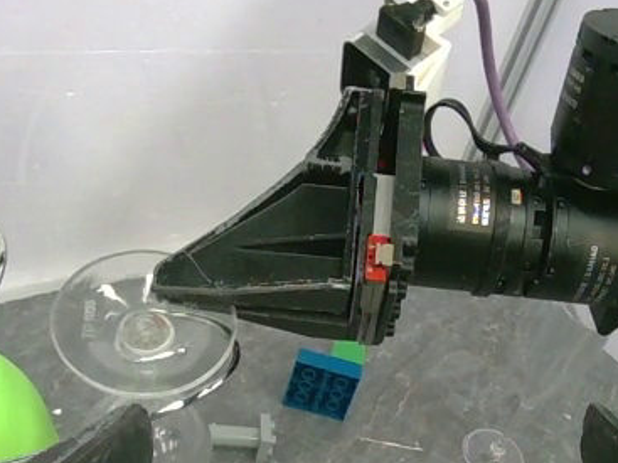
In pixel coordinates, is x of the grey peg at (228, 436) minus x of the blue brick at (325, 374) positive or negative?
1) positive
2) negative
Answer: 2
After a 180-degree roll of the camera about its lens axis, is the blue brick at (325, 374) pictured to the right or left of the grey peg at (228, 436)?
1) left
2) right
Answer: 1
